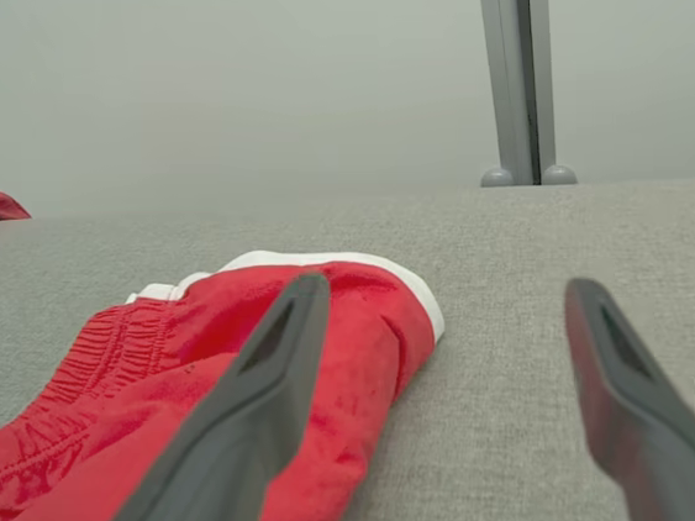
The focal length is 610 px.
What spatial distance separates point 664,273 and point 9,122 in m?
0.902

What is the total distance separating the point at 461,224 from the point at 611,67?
13.63 inches

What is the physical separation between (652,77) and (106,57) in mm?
638

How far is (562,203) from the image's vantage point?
14.10 inches

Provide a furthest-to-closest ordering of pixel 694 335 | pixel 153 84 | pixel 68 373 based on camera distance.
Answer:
pixel 153 84, pixel 68 373, pixel 694 335

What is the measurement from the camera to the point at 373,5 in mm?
635

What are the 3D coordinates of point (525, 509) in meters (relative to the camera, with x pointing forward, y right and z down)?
(0.184, 0.056, 0.079)

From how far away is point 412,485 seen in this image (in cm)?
20.4

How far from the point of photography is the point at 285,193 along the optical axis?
31.68 inches

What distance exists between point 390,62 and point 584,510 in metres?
0.566

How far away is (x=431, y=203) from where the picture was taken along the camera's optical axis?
1.303 feet

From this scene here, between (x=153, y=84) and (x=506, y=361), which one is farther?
(x=153, y=84)

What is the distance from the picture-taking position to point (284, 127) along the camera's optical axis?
0.753 metres

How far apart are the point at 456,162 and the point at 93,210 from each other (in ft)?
1.796

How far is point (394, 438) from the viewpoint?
0.223m

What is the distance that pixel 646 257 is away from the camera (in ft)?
0.917

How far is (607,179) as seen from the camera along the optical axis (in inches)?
25.25

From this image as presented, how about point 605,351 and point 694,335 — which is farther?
point 694,335

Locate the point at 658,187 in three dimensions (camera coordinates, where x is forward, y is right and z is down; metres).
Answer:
(0.352, 0.194, -0.047)

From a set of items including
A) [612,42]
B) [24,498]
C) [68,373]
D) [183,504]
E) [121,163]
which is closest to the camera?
[183,504]

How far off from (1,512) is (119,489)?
0.055 metres

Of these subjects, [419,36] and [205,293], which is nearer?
[205,293]

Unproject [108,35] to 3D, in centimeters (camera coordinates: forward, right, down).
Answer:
(77.1, -28.0, -26.9)
